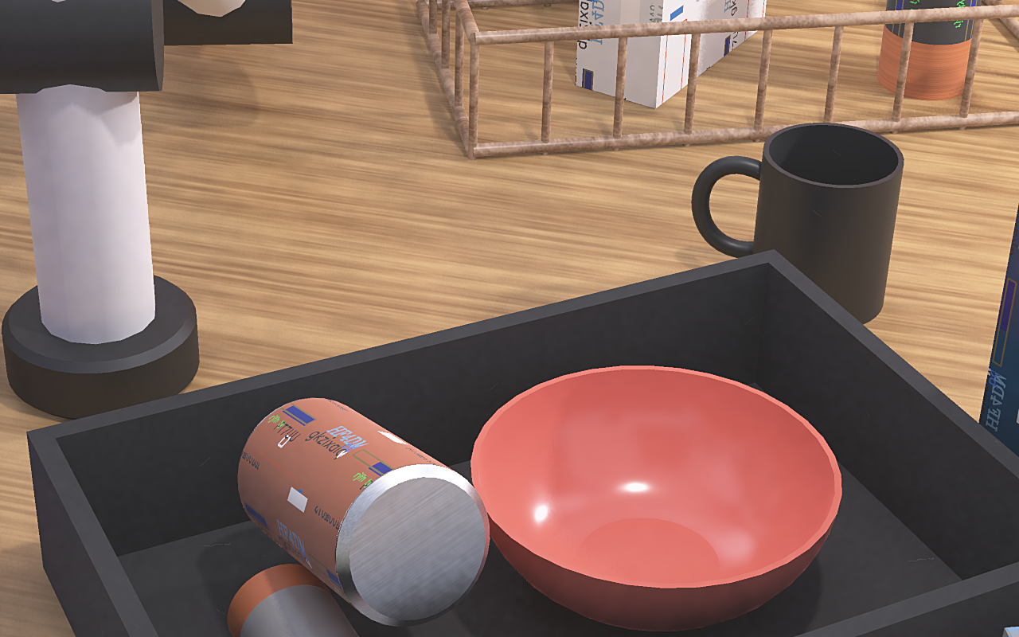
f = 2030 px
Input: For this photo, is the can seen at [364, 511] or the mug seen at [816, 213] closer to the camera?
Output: The can
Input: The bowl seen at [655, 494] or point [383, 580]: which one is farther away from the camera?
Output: The bowl seen at [655, 494]
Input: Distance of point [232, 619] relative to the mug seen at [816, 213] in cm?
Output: 39.4 centimetres
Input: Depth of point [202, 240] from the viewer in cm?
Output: 115.8 centimetres
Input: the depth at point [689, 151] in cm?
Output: 126.6 centimetres
